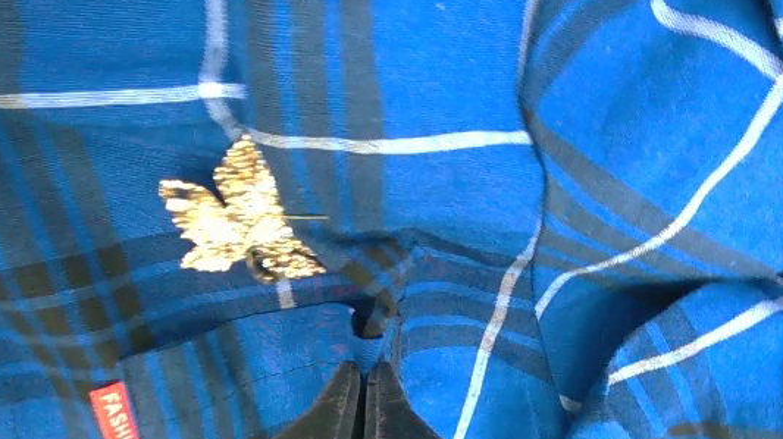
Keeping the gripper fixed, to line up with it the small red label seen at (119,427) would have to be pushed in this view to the right.
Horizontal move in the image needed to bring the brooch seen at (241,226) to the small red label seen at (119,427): left.
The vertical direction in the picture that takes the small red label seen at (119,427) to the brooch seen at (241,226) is up.
